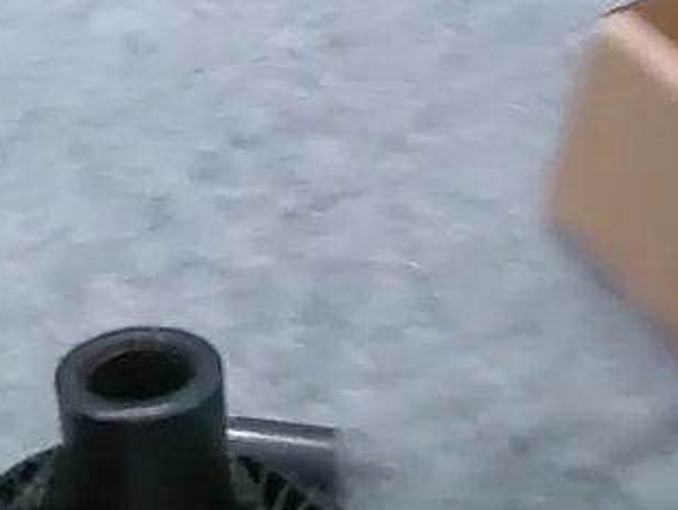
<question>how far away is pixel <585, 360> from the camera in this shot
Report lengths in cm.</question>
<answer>26.5</answer>
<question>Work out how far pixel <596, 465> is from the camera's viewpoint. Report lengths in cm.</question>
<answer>24.6</answer>
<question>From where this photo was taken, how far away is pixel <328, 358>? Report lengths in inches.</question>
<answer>10.5</answer>
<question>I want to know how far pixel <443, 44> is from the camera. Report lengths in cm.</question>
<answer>34.7</answer>
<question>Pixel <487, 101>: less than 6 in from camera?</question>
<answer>No.</answer>
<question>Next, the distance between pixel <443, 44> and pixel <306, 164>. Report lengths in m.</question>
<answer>0.071</answer>
